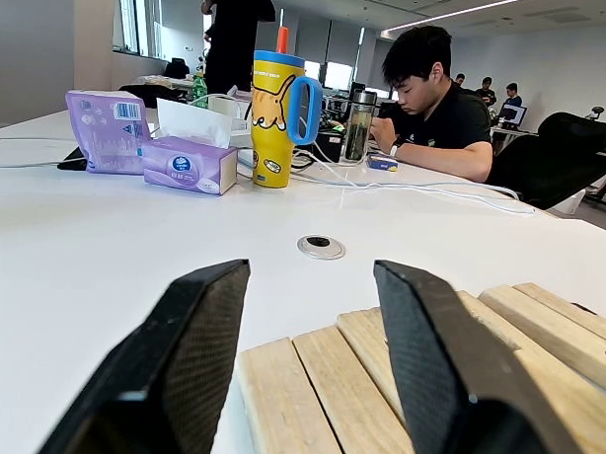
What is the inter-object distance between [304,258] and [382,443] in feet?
0.689

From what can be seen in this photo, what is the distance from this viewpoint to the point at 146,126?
495 millimetres

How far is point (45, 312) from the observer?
0.693 ft

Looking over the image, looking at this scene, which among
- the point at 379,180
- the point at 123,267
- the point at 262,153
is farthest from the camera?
the point at 379,180

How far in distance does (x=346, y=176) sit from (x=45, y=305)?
1.990 feet

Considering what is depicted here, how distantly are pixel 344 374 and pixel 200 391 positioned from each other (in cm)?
13.0

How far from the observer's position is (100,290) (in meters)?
0.240

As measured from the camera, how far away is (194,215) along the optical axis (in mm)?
398

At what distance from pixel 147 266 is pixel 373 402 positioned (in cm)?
22.7

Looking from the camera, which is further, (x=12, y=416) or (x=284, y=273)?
(x=284, y=273)

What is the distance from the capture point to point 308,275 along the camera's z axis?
0.300m

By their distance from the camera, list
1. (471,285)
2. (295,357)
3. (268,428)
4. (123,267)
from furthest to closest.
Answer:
(471,285), (123,267), (295,357), (268,428)

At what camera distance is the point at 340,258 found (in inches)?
13.47

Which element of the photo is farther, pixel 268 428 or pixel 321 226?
pixel 321 226

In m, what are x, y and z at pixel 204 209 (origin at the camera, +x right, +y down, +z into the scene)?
(-0.136, -0.023, 0.420)

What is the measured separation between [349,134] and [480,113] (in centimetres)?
45.0

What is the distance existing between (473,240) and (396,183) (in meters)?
0.287

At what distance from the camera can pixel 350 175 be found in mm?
735

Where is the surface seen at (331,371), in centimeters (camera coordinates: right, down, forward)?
(1.7, 8.7, 17.4)

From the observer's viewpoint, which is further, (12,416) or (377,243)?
(377,243)

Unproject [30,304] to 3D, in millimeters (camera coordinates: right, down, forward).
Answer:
(-198, 56, 216)

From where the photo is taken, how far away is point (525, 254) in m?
0.429

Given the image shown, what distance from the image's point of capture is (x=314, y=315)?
0.807 ft
